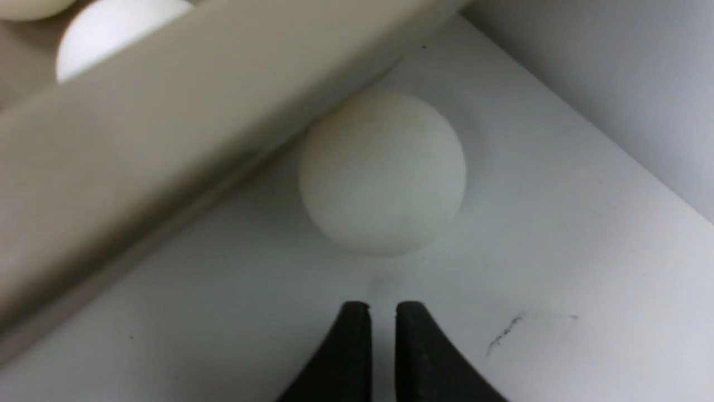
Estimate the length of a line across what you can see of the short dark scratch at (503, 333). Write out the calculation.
True size ~ 1.5 cm
Edges: (486, 351), (524, 312)
Apparent size = sqrt((524 - 486)**2 + (351 - 312)**2) = 54 px
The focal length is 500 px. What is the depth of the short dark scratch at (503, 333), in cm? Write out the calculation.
Distance from the camera = focal length * true size / apparent size = 500 * 1.5 / 54 = 13.9 cm
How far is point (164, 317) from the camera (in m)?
0.118
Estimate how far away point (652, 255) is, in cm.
14.8
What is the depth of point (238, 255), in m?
0.127
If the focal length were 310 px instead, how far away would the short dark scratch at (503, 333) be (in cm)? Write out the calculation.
Distance from the camera = focal length * true size / apparent size = 310 * 1.5 / 54 = 8.6 cm
